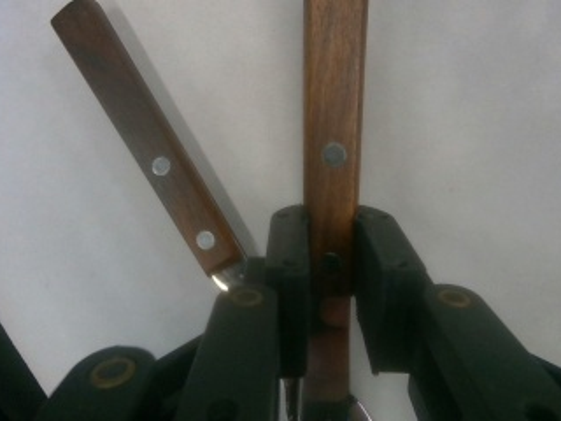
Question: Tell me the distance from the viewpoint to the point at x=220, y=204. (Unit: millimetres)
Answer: Around 128 mm.

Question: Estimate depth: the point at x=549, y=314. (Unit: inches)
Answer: The point at x=549, y=314 sits about 4.5 in away.

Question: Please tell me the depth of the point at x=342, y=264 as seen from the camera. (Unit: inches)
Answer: About 3.5 in from the camera.

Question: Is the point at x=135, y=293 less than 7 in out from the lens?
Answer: Yes

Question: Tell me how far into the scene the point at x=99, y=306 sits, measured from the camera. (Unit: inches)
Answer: Approximately 5.3 in.

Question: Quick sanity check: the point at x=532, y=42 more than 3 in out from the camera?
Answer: Yes

